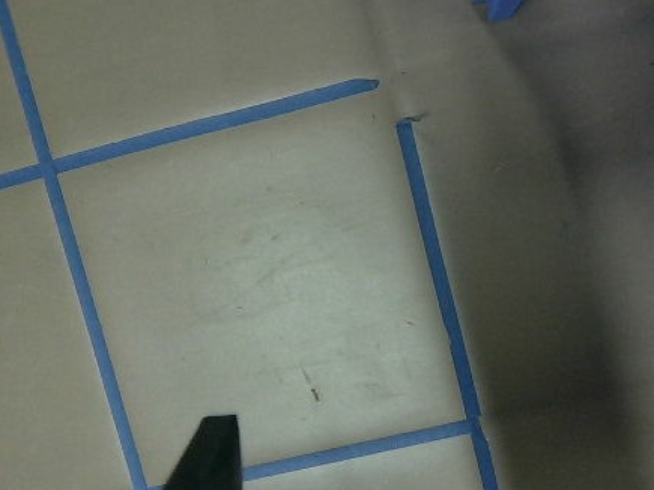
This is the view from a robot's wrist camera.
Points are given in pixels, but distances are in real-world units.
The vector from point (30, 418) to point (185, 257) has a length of seventeen centimetres.
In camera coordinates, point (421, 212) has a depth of forty-five centimetres.
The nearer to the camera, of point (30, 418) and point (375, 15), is point (375, 15).
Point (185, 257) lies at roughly forty-eight centimetres from the camera.
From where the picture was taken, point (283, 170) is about forty-six centimetres away.
